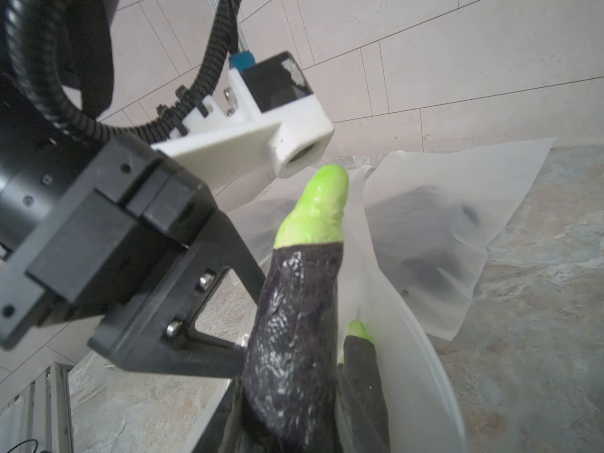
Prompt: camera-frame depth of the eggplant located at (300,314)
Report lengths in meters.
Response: Close to 0.077 meters.

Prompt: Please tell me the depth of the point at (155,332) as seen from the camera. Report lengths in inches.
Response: It's 3.9 inches away.

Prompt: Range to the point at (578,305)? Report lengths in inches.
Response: Depth: 9.5 inches.

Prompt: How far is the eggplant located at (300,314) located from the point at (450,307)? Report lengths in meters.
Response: Around 0.263 meters, point to point.

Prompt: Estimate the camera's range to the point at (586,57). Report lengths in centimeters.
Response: Looks like 35.0 centimeters.

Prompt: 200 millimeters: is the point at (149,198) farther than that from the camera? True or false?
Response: false

